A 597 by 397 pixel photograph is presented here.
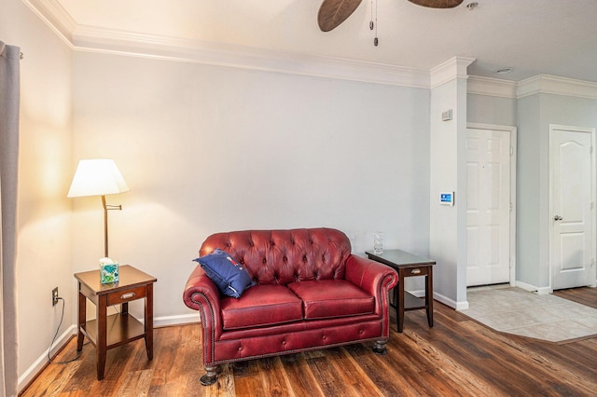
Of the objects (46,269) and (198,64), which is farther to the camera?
(198,64)

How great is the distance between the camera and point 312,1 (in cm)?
245

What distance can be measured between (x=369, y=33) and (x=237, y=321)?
2.71 metres

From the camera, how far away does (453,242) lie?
3.58 meters

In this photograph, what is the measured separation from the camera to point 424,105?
3.91 m

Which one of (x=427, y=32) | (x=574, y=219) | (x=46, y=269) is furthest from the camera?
(x=574, y=219)

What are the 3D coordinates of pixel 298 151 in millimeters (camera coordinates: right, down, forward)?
(5, -509, 3457)

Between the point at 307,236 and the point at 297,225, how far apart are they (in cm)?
36

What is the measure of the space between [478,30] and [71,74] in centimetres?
367

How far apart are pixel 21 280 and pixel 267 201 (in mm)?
2015

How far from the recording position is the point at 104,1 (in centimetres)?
245

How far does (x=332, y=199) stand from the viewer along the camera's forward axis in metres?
3.57

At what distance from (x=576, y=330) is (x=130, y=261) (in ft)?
14.0

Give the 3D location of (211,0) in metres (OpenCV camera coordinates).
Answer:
(-0.67, -1.52, 2.45)

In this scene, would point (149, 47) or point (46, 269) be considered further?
point (149, 47)

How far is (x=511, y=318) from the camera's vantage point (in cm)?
328

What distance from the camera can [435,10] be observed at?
2.56 metres

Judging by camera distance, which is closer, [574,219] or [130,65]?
[130,65]

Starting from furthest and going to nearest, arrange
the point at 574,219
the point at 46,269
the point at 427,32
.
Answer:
the point at 574,219 → the point at 427,32 → the point at 46,269

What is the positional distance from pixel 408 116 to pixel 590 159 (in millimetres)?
2733

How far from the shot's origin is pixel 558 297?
3.94 metres

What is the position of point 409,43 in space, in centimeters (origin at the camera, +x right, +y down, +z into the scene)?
(110, -153, 314)

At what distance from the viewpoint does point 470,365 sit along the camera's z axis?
240cm
